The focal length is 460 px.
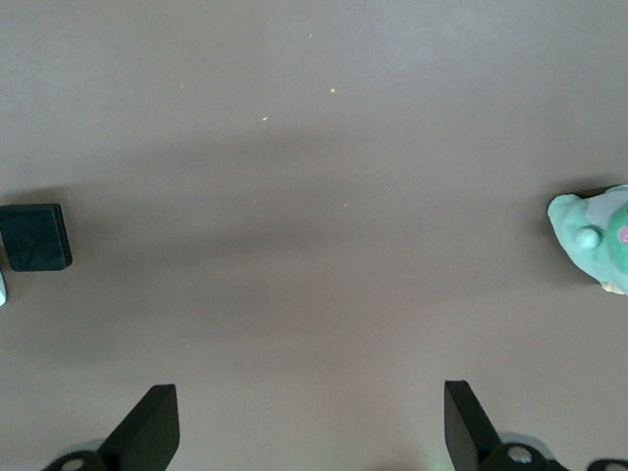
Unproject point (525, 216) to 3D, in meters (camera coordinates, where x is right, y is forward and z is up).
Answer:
(0.254, 0.530, 0.023)

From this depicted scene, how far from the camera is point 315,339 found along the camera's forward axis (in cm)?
60.7

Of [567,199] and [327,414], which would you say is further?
[327,414]

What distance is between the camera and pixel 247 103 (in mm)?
512

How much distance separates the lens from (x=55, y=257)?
0.58 m

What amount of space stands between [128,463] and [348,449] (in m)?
0.61

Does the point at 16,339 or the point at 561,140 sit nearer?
the point at 561,140

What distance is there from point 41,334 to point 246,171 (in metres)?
0.37

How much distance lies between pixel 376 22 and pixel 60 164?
1.321 ft

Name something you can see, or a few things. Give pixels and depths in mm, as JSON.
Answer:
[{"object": "small black slab", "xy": [35, 237], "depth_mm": 568}]

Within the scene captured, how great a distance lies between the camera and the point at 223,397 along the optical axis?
65.1 centimetres

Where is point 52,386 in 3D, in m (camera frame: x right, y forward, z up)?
(-0.371, 0.666, -0.214)

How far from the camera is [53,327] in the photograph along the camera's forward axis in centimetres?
63.2

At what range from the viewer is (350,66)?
0.49 m

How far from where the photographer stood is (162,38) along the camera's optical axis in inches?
19.53

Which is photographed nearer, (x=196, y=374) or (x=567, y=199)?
(x=567, y=199)

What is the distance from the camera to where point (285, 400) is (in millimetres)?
644

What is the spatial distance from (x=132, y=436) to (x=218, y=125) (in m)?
0.44
